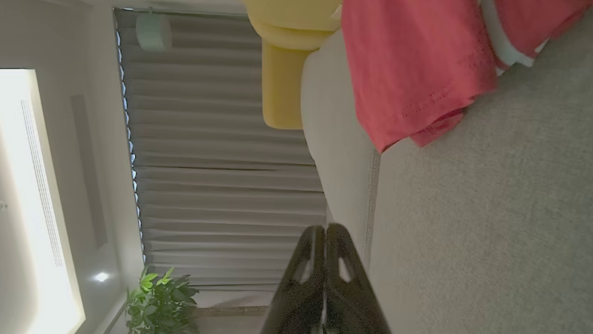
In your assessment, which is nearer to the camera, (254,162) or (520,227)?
(520,227)

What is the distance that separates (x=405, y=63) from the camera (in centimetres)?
22.0

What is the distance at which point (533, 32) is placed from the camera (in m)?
0.141

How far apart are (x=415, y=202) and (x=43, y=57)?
3633mm

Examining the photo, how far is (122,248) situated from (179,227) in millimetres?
723

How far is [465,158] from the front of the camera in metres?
0.212

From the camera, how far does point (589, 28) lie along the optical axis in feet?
0.440

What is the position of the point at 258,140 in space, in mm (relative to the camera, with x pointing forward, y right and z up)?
(3984, -399, 282)

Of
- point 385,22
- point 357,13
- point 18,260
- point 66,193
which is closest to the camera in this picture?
point 385,22

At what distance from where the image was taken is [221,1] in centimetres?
302.0

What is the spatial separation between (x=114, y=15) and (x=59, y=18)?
1.678 ft

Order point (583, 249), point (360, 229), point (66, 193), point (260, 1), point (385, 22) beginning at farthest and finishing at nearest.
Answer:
point (66, 193)
point (260, 1)
point (360, 229)
point (385, 22)
point (583, 249)

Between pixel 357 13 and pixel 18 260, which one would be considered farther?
pixel 18 260

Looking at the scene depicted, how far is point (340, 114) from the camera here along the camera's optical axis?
82.8 cm

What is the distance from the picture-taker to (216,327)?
3.687m

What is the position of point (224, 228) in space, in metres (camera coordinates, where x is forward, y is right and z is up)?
(4.228, -0.830, -0.719)

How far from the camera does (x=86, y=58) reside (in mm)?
3745

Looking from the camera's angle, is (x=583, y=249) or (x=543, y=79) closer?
(x=583, y=249)

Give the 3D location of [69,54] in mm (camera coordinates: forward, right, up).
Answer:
(3460, -2025, 997)

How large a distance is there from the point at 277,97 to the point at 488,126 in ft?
9.303

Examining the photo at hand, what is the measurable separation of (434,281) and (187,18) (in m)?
3.941

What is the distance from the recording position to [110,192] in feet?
13.445

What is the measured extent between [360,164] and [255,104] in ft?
10.889
